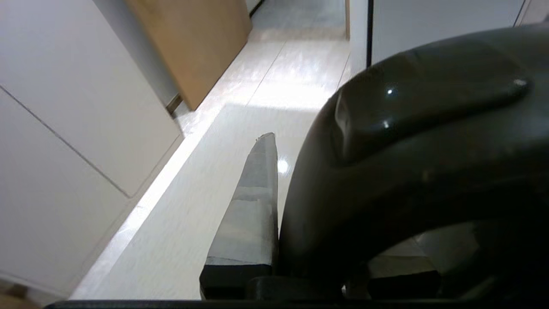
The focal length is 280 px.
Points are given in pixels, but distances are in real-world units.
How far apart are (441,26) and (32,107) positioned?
1.737m

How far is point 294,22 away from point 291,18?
11.4 cm

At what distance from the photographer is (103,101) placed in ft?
4.591

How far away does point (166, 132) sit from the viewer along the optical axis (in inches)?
73.37

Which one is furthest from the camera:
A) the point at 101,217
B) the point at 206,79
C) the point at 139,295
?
the point at 206,79

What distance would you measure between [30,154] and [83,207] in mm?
355

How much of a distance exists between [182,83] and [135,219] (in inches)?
40.57

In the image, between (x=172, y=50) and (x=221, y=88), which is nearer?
(x=172, y=50)

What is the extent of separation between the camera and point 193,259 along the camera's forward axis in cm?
42.9

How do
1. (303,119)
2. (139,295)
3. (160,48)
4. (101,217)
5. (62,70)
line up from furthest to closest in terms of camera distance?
(160,48) → (101,217) → (62,70) → (303,119) → (139,295)

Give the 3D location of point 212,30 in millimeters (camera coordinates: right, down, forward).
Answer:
(-503, -1072, 2312)

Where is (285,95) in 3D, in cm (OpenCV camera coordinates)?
(9.4, -48.9, 212.9)

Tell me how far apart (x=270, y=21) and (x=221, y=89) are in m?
1.162

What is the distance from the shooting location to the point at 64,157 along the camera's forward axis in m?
1.255

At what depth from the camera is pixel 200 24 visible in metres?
2.165

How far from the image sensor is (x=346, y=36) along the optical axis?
2.383 metres

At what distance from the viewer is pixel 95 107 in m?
1.369

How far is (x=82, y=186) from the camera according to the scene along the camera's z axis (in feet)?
4.430

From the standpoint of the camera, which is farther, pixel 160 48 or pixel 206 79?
pixel 206 79

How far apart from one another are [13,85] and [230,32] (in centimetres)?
186.0

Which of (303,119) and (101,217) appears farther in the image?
(101,217)

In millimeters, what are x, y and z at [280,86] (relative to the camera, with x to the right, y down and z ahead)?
(60, -572, 2210)

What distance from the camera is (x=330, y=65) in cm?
221.1
